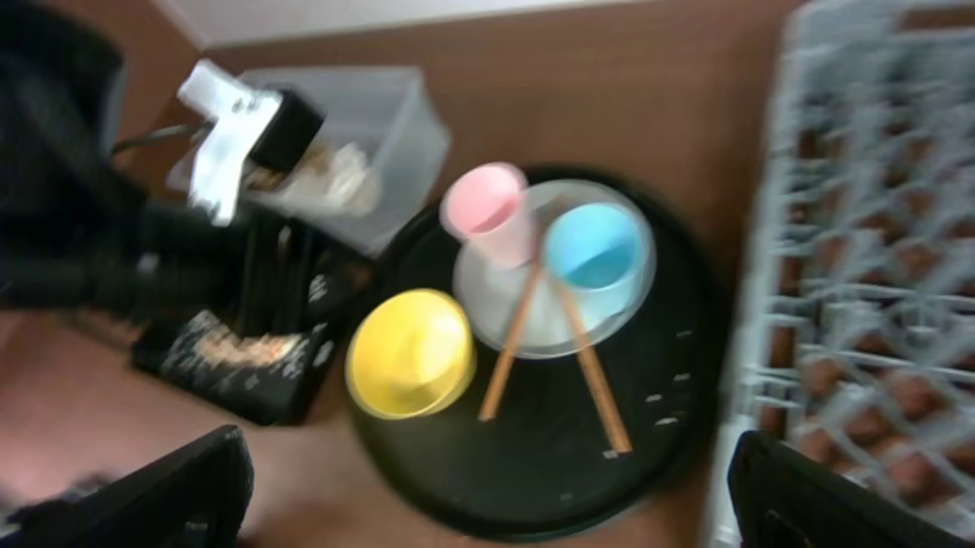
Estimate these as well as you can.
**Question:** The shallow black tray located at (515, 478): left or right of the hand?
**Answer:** Right!

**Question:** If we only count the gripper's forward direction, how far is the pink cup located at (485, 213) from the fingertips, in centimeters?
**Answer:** About 39.3 cm.

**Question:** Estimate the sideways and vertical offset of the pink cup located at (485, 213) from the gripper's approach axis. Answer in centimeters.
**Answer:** The sideways and vertical offset from the gripper's axis to the pink cup located at (485, 213) is 0.1 cm to the left and 7.8 cm down.

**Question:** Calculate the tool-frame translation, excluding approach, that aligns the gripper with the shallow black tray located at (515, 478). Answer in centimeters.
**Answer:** In the gripper frame, pointing the fingers straight at the shallow black tray located at (515, 478) calls for a shift of 2.6 cm to the right and 25.7 cm down.

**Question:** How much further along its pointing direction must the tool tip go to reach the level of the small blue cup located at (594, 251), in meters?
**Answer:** The small blue cup located at (594, 251) is 0.328 m ahead.

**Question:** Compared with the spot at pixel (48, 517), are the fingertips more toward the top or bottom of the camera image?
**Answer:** The fingertips are closer to the top edge than the spot at pixel (48, 517).

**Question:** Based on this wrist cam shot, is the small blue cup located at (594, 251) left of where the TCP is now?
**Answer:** no

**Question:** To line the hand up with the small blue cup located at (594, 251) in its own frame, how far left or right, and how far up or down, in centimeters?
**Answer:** In the tool frame, pointing the fingers straight at the small blue cup located at (594, 251) calls for a shift of 9.5 cm to the right and 9.1 cm down.

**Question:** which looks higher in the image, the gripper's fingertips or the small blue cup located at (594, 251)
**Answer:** In the image, the small blue cup located at (594, 251) appears higher than the gripper's fingertips.

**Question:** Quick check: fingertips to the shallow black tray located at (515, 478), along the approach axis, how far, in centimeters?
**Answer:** Looks like 23.2 cm.

